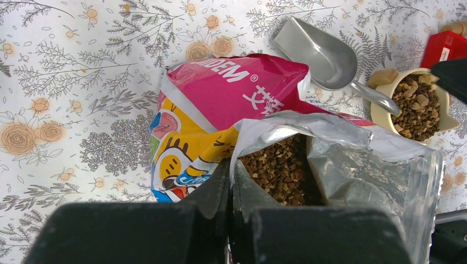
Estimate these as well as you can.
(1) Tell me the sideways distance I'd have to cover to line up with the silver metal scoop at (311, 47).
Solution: Right: 133 millimetres
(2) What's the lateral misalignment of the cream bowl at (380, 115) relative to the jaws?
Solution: Right: 250 millimetres
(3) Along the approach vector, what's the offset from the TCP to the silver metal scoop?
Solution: Approx. 290 millimetres
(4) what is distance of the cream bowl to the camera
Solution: Approx. 401 millimetres
